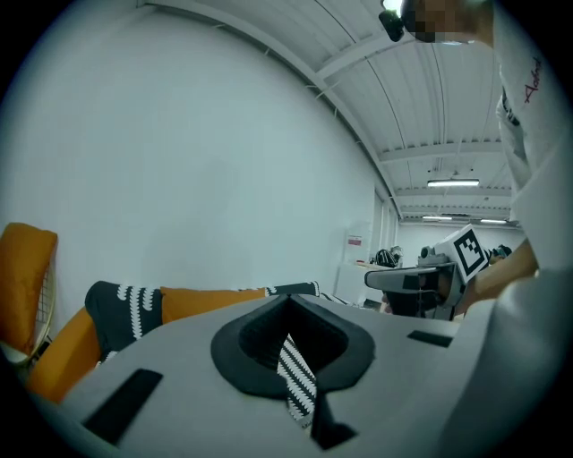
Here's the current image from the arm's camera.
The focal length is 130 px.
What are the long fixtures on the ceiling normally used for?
They are normally used to light the room.

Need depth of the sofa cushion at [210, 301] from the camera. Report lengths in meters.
0.610 meters or so.

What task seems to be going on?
Possibly handling or arranging cushions

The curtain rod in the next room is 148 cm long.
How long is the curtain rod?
The curtain rod is 148 cm long.

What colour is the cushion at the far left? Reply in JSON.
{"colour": "orange"}

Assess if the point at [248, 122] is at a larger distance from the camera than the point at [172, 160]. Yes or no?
Yes

